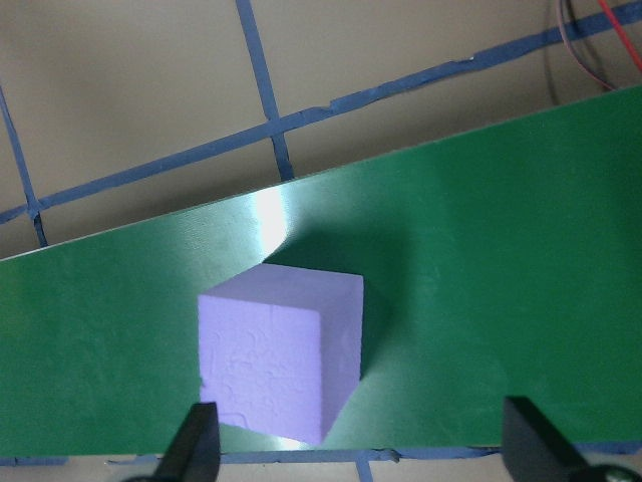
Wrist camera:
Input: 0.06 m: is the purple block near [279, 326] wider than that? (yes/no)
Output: Yes
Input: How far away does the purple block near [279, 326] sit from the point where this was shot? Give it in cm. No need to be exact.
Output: 19 cm, roughly.
